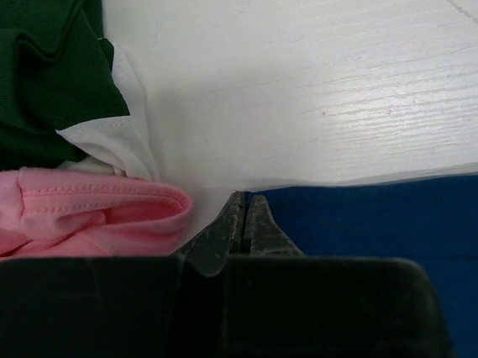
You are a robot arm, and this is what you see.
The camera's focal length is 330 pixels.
Estimate how far the pink cloth seen at x=56, y=213 sits to the left or right of the gripper tips. Report lengths in cm. Leave out the unit. Positive means right.
-6.7
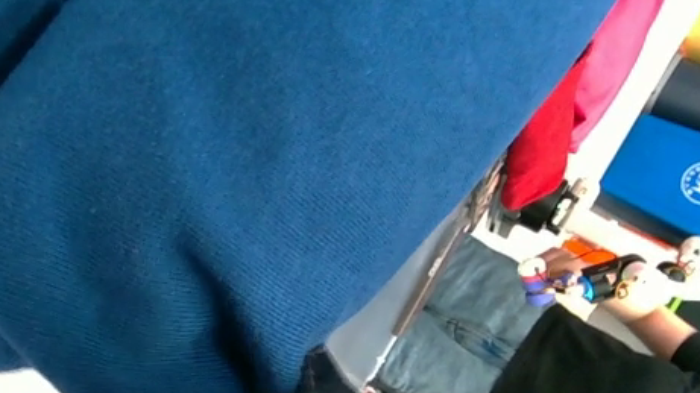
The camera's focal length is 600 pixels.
Estimate how far the navy cloth seen at x=143, y=158 sits to the left or right of the gripper tips. Report lengths in cm. Leave out the unit. Use signs: + is right.
-1.7
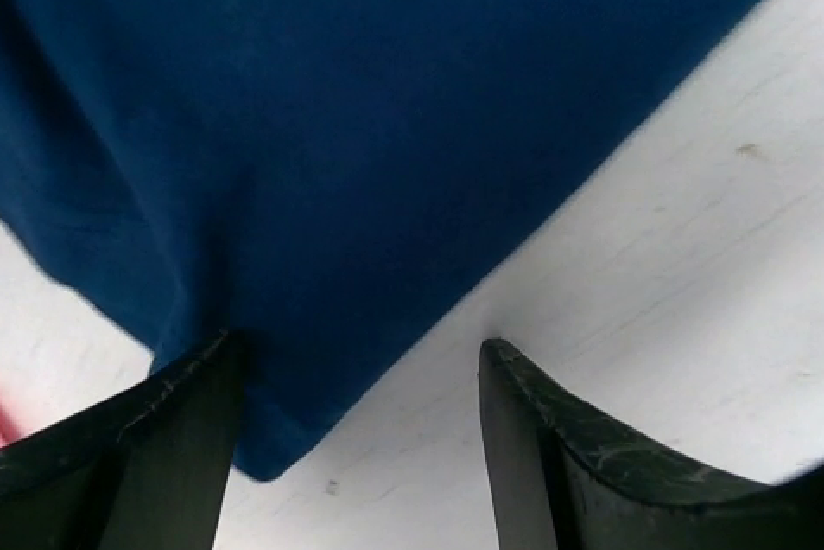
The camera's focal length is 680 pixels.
Estimate how far the navy cloth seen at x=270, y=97 sits to the left or right of the gripper tips. Report lengths in cm. Leave out the unit. Positive means right.
-1.5
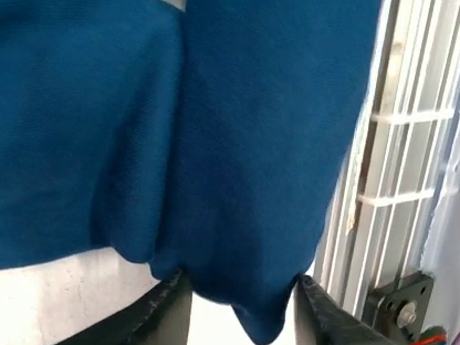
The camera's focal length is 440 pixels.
Estimate how far the navy cloth seen at x=68, y=137 sits to the left or right of the gripper tips. Report lengths in cm. Leave out the unit. Use signs: + is right.
-4.3
